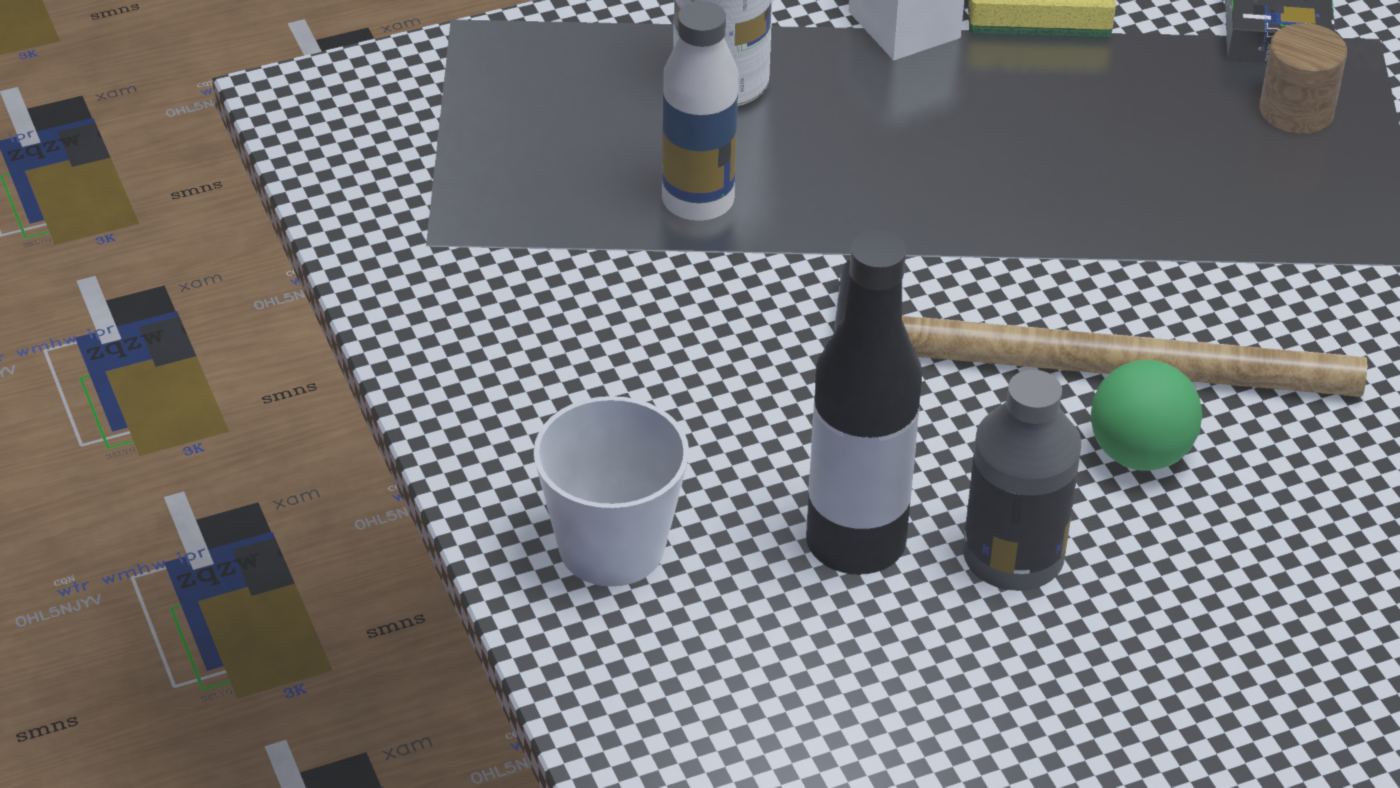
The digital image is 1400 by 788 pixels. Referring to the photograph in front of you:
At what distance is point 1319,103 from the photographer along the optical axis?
2116 mm

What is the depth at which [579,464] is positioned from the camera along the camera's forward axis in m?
1.847

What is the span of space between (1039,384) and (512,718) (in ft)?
1.158

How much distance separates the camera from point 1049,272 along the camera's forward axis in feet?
6.669

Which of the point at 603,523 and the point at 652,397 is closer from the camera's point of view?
the point at 603,523

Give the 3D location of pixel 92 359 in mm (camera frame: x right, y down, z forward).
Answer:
(-567, -32, 2933)

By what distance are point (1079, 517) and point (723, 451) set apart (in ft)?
0.718

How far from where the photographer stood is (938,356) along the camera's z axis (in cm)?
196.2

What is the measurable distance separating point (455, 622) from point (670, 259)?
757 millimetres

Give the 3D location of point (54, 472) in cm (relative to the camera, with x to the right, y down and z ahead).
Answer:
(-58.1, 7.1, 282.9)

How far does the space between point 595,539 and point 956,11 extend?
0.572 m

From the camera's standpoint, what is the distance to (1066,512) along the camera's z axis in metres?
1.807

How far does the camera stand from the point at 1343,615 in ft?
5.996

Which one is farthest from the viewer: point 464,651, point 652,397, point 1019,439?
point 464,651

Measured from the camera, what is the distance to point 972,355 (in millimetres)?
1957

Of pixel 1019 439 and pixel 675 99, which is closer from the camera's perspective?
pixel 1019 439

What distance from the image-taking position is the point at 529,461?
190.5 centimetres

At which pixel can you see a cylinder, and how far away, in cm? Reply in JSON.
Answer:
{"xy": [1303, 78], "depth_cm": 210.0}
